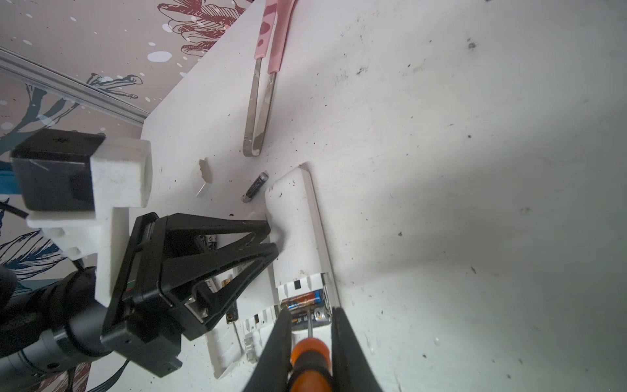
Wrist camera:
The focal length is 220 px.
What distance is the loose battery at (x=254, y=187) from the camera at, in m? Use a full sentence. In camera coordinates, the loose battery at (x=254, y=187) has a depth of 0.256 metres.
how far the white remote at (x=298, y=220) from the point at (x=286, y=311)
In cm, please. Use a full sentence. As the crow flies, the white remote at (x=298, y=220) to the point at (x=286, y=311) is 10.1 centimetres.
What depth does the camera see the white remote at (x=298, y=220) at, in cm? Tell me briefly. The depth of the white remote at (x=298, y=220) is 18.9 centimetres.
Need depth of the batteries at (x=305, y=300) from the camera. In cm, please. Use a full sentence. The z-distance from the camera to the batteries at (x=305, y=300) is 17.3 centimetres.
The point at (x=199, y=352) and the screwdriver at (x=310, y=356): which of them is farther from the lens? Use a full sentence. In this photo, of the point at (x=199, y=352) and the screwdriver at (x=310, y=356), the more distant one is the point at (x=199, y=352).
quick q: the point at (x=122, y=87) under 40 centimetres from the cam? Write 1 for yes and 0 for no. 0
